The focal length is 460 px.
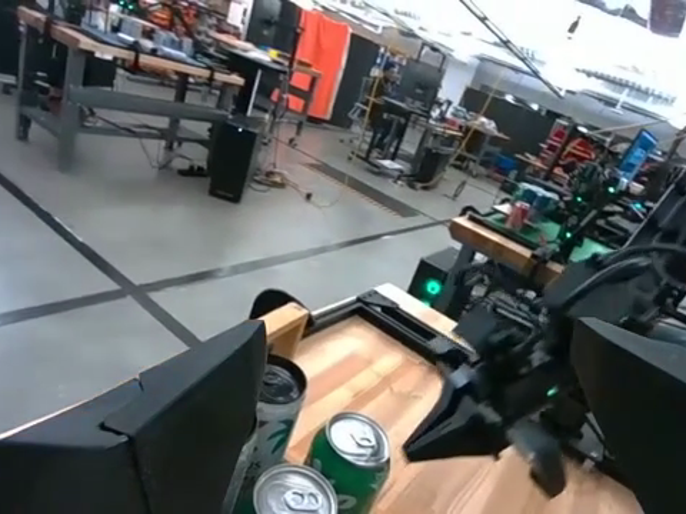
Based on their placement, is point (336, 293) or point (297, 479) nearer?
point (297, 479)

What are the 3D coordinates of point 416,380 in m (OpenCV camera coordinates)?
(0.111, 0.184, 0.682)

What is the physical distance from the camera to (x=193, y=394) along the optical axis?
0.246 feet

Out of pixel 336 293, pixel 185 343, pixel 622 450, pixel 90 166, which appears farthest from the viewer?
pixel 90 166

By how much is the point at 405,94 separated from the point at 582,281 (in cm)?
535.0

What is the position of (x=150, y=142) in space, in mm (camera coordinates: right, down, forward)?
(-1627, -982, 4087)

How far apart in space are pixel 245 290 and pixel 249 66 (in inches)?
95.33

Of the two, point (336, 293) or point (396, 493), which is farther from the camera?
point (336, 293)

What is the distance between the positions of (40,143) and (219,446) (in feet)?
13.290

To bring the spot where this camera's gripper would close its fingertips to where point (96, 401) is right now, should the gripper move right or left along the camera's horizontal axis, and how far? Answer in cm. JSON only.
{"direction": "left", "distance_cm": 5.5}

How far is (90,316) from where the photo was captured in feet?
6.322

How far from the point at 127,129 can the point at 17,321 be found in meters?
2.186

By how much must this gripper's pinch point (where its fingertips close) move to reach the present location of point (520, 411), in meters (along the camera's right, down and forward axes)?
(0.128, 0.109, 0.263)

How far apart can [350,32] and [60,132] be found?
3.544m

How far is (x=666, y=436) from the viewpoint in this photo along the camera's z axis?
72 millimetres

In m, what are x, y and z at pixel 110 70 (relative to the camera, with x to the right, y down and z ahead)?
(-1.644, -1.329, 3.430)

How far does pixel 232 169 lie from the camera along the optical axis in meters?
3.555

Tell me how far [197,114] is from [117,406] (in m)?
3.907

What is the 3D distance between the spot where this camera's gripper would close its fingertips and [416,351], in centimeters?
66.9

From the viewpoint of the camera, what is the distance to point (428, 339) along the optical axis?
0.787 m

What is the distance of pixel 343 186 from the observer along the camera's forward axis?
4.938 metres

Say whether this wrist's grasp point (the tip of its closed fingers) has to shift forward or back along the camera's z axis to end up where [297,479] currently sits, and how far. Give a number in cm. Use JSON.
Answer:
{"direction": "forward", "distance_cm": 19.9}

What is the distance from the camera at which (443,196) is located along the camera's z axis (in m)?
5.486

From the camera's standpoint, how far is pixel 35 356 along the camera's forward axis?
164.3cm

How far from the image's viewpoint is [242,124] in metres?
3.497

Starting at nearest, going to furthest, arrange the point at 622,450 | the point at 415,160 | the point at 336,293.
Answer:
the point at 622,450 → the point at 336,293 → the point at 415,160

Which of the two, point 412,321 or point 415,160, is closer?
point 412,321
